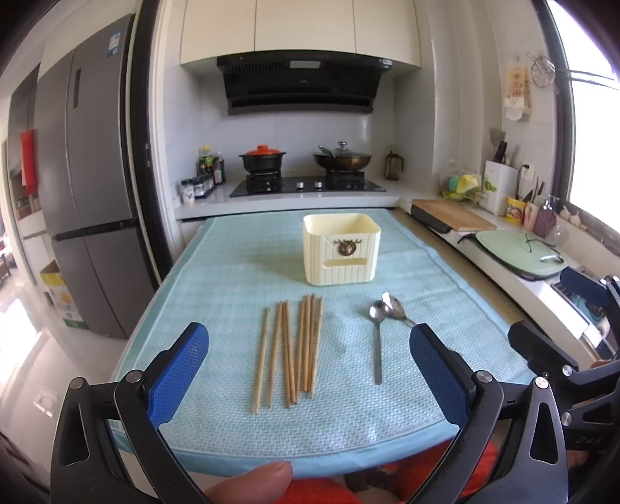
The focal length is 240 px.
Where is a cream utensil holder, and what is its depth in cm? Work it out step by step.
Pixel: (341, 244)
Edges: (304, 250), (378, 248)
Size in the image = sqrt((378 - 304)**2 + (250 - 248)**2) = 74 px
Real size ~ 16.0 cm
Depth = focal length * real size / size in the image = 240 * 16.0 / 74 = 51.9 cm
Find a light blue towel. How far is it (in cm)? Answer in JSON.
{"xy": [242, 264], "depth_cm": 61.9}
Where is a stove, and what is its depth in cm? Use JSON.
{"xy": [334, 181], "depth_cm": 118.5}
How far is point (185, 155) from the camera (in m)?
1.025
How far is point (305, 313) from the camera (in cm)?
44.8
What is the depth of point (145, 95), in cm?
61.1
